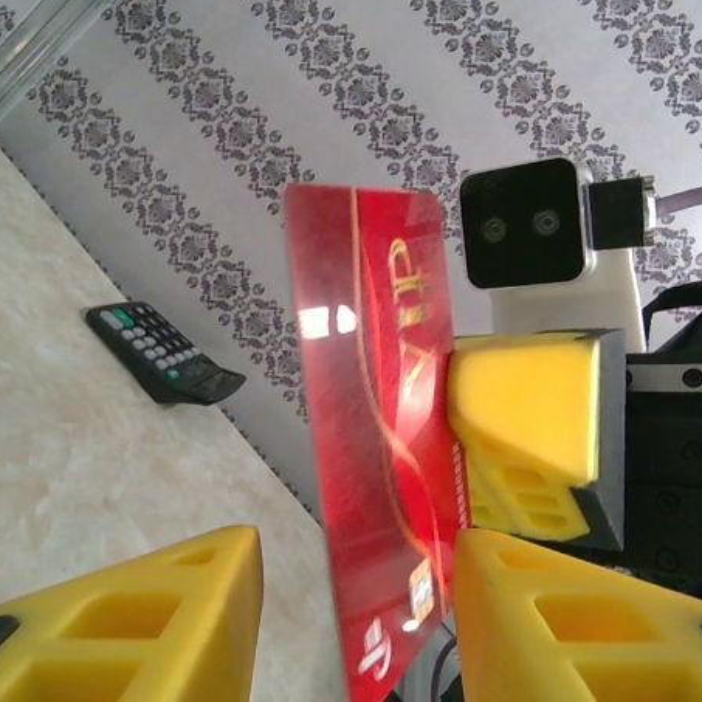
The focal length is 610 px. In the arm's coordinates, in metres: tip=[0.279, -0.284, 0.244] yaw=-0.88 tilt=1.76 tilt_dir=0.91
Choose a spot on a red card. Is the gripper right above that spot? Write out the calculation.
Red card: pixel (371, 408)
Where the gripper would land: (357, 557)
Gap right in the image ~ -0.013 m (measured parallel to the ground, though from here the point appears right of the landing spot)
Gap up in the image ~ 0.012 m
Image right, in the arm's axes = (cos(yaw), sin(yaw)) = (cos(-0.88), sin(-0.88)) = (0.637, -0.771)
Image up, in the arm's axes = (-sin(yaw), cos(yaw)) = (0.771, 0.637)
Move = gap right * image right + gap up * image up = -0.013 * (0.637, -0.771) + 0.012 * (0.771, 0.637) = (0.001, 0.018) m
New position = tip + move = (0.279, -0.284) + (0.001, 0.018) = (0.280, -0.266) m
Distance to move = sqrt(0.001**2 + 0.018**2) = 0.018 m
Lined up (within 0.02 m)? 0.018 < 0.02, so yes
